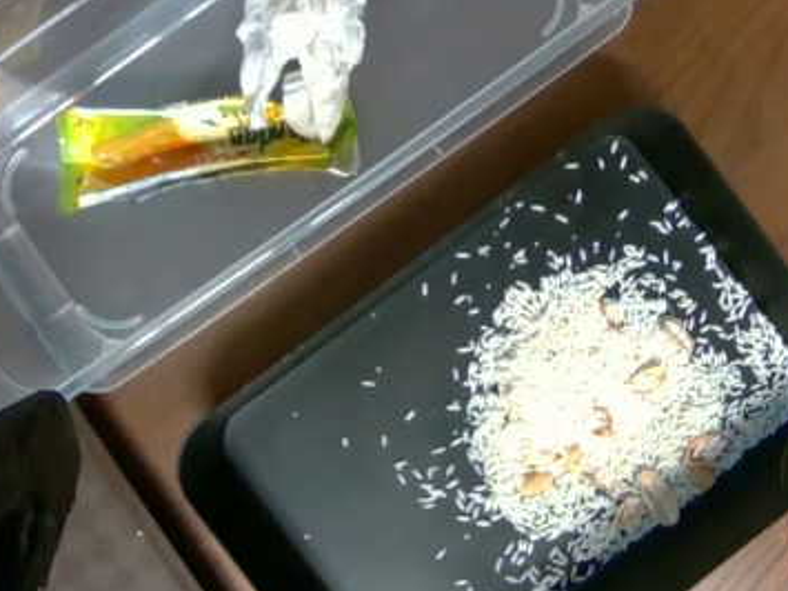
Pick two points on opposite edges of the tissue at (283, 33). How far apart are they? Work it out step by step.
Real size: about 5.6 cm
Opposite edges: (240, 24), (361, 50)
Size in pixels = sqrt((361 - 240)^2 + (50 - 24)^2) = 124 px
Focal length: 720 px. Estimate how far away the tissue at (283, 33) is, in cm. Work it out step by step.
Distance = focal length * real size / size in pixels = 720 * 5.6 / 124 = 32.5 cm
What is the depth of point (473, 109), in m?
0.270
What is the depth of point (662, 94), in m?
0.358
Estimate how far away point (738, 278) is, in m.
0.352
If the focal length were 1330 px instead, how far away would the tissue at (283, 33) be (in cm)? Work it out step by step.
Distance = focal length * real size / size in pixels = 1330 * 5.6 / 124 = 60.1 cm
